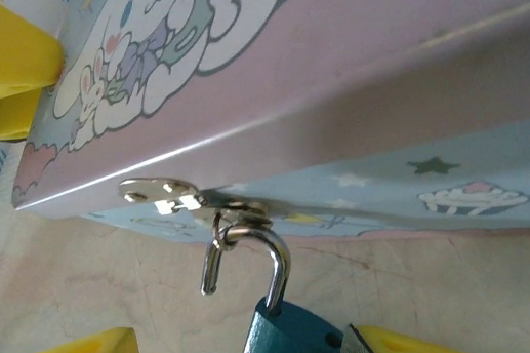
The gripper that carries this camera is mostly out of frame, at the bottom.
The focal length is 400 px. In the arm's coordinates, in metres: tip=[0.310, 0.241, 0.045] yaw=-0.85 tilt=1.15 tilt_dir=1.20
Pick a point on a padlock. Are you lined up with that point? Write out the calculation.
Padlock: pixel (290, 346)
Going straight down, the gripper lands at: (264, 350)
Error right in the picture: about 0.007 m
Error up in the picture: about 0.000 m
Picture right, in the arm's axes = (cos(yaw), sin(yaw)) = (cos(-0.85), sin(-0.85)) = (0.660, -0.751)
Picture up, in the arm's axes = (-sin(yaw), cos(yaw)) = (0.751, 0.660)
Move = error right * picture right + error up * picture up = 0.007 * (0.660, -0.751) + 0.000 * (0.751, 0.660) = (0.005, -0.005) m
Target = tip + move = (0.310, 0.241) + (0.005, -0.005) = (0.315, 0.236) m
Distance to move = sqrt(0.005^2 + (-0.005)^2) = 0.007 m
Lined up (within 0.02 m)? 0.007 < 0.02, so yes
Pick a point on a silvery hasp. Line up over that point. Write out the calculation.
Silvery hasp: pixel (167, 194)
Going straight down, the gripper lands at: (264, 350)
Error right in the picture: about 0.012 m, ignoring height (the point only appears left of the landing spot because of the viewpoint)
Error up in the picture: about 0.024 m
Picture right, in the arm's axes = (cos(yaw), sin(yaw)) = (cos(-0.85), sin(-0.85)) = (0.660, -0.751)
Picture up, in the arm's axes = (-sin(yaw), cos(yaw)) = (0.751, 0.660)
Move = error right * picture right + error up * picture up = 0.012 * (0.660, -0.751) + 0.024 * (0.751, 0.660) = (0.026, 0.007) m
Target = tip + move = (0.310, 0.241) + (0.026, 0.007) = (0.336, 0.248) m
Distance to move = sqrt(0.026^2 + 0.007^2) = 0.027 m
Lined up before the move (within 0.02 m)? 0.027 >= 0.02, so no
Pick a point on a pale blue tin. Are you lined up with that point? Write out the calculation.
Pale blue tin: pixel (373, 71)
Going straight down, the gripper lands at: (264, 350)
Error right in the picture: about 0.059 m
Error up in the picture: about 0.016 m
Picture right, in the arm's axes = (cos(yaw), sin(yaw)) = (cos(-0.85), sin(-0.85)) = (0.660, -0.751)
Picture up, in the arm's axes = (-sin(yaw), cos(yaw)) = (0.751, 0.660)
Move = error right * picture right + error up * picture up = 0.059 * (0.660, -0.751) + 0.016 * (0.751, 0.660) = (0.051, -0.034) m
Target = tip + move = (0.310, 0.241) + (0.051, -0.034) = (0.361, 0.207) m
Distance to move = sqrt(0.051^2 + (-0.034)^2) = 0.061 m
Lined up (within 0.02 m)? 0.061 >= 0.02, so no
